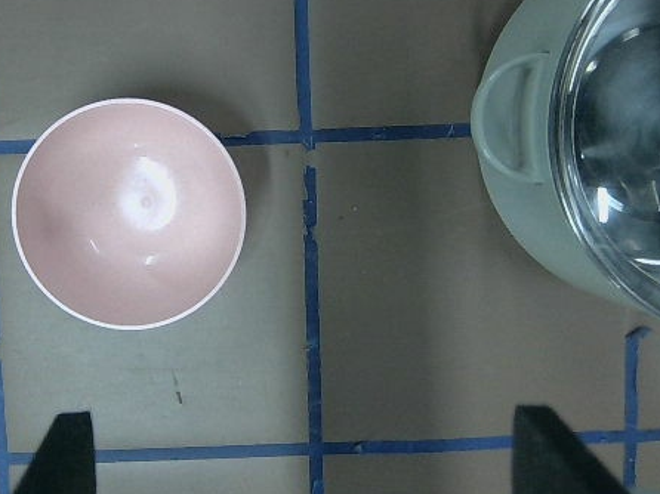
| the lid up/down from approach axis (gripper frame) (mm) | 79 up |
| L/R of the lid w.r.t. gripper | right |
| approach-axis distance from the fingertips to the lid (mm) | 294 |
